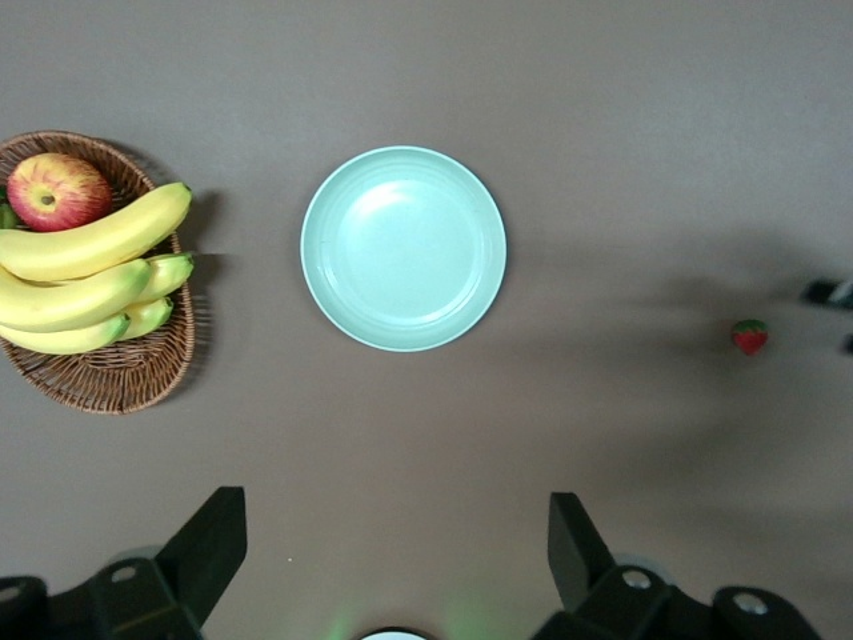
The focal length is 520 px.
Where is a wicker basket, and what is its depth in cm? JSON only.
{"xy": [120, 379], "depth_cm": 55.0}
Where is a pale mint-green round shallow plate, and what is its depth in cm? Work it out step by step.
Location: (404, 247)
Endpoints: (301, 249), (505, 249)
Span in the image = 505 - 301 = 204 px
Real span ≈ 19.8 cm
Distance = focal length × real span / span in the image = 520 × 19.8 / 204 = 50.5 cm
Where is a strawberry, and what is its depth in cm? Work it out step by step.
Location: (751, 332)
Endpoints: (749, 320), (749, 355)
Span in the image = 355 - 320 = 35 px
Real span ≈ 3.6 cm
Distance = focal length × real span / span in the image = 520 × 3.6 / 35 = 53.5 cm
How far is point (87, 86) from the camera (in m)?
0.485
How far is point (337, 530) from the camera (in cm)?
60.8
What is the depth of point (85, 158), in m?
0.477
